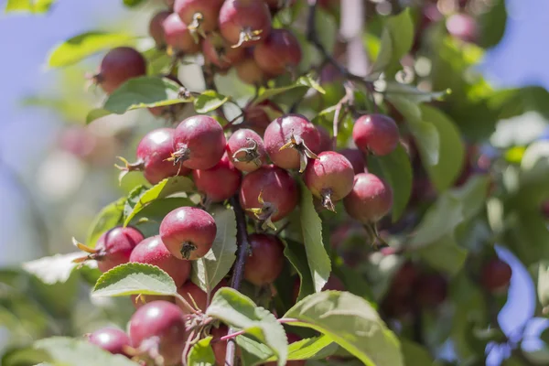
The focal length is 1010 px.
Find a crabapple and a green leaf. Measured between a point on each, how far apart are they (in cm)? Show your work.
Crabapple: at (156, 156), depth ~ 44.1 cm
Green leaf: at (313, 241), depth ~ 43.1 cm
Offset across the image ~ 7.7 cm
Depth offset = 44.1 - 43.1 = 1.0 cm
Distance = sqrt(offset across the image**2 + depth offset**2) = sqrt(7.7**2 + 1.0**2) = 7.8 cm
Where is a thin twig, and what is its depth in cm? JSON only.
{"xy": [241, 243], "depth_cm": 43.4}
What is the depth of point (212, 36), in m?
0.490
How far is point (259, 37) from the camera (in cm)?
47.7
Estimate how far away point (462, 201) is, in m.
0.584
